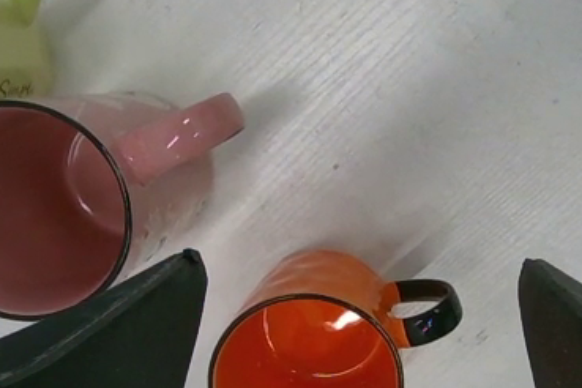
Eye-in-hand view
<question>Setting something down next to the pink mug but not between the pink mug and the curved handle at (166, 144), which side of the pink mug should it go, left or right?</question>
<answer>Left.</answer>
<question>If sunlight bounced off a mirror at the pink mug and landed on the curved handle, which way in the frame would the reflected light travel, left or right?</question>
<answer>Right.</answer>
